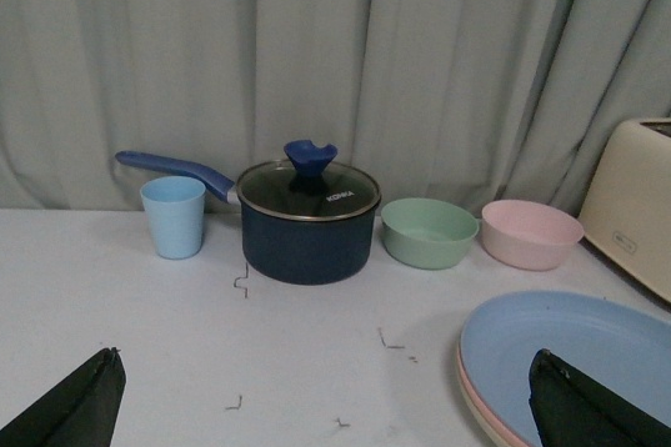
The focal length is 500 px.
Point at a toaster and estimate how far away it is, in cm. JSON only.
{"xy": [625, 216], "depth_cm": 59.4}
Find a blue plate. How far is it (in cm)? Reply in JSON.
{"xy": [609, 340], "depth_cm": 47.5}
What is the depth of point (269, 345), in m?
0.488
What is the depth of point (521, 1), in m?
0.552
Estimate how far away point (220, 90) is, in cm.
60.8
